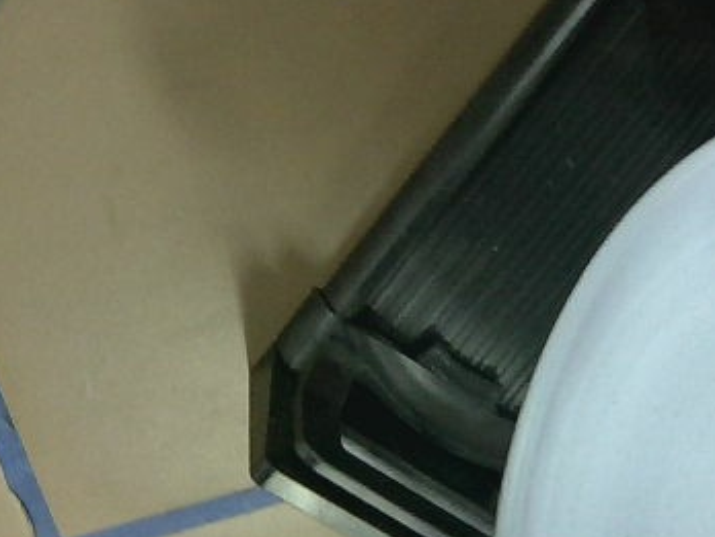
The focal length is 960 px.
Question: I'd like the distance from the camera to the spot at pixel [539, 227]. I need it in m. Return JSON.
Answer: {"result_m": 0.327}

Question: how far away is the spot at pixel [270, 313] from the spot at pixel [666, 145]
I need it in m. Return JSON.
Answer: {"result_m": 0.149}

Question: Tell me the distance between the spot at pixel [103, 408] and the spot at pixel [27, 424]. I need it in m. Return JSON.
Answer: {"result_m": 0.027}

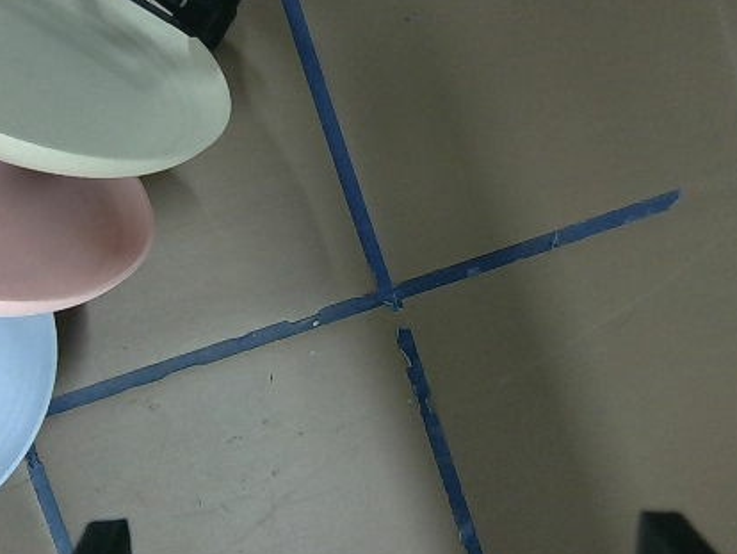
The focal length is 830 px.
Question: I'd like the distance from the camera to the spot at pixel [636, 100]. I need it in m. Return JSON.
Answer: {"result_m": 0.503}

Question: how far away is the spot at pixel [504, 506] from the spot at pixel [566, 317]
I need it in m. Return JSON.
Answer: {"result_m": 0.128}

Question: Tell me the distance between the spot at pixel [424, 143] and the spot at pixel [593, 350]. I need it in m. Return JSON.
Answer: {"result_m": 0.167}

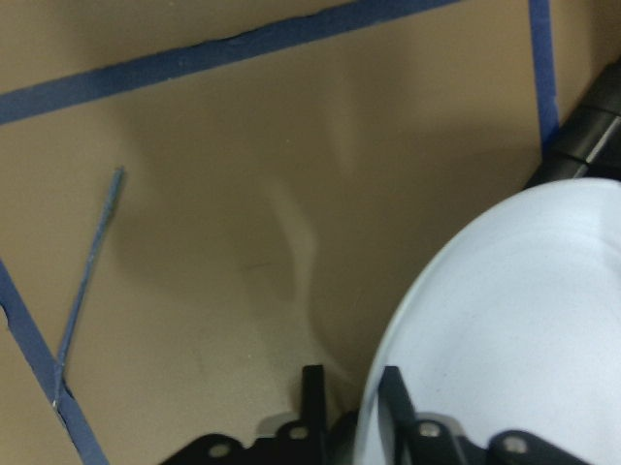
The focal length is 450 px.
Question: I'd like the distance from the camera to the spot at pixel [525, 45]. I need it in m. Return JSON.
Answer: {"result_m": 0.191}

Question: how far away is the spot at pixel [9, 307] from the spot at pixel [525, 45]
I need it in m. Return JSON.
Answer: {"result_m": 0.236}

Question: Tell me the distance between the spot at pixel [538, 225] and the spot at pixel [410, 449]. I need it in m. Return JSON.
Answer: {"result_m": 0.114}

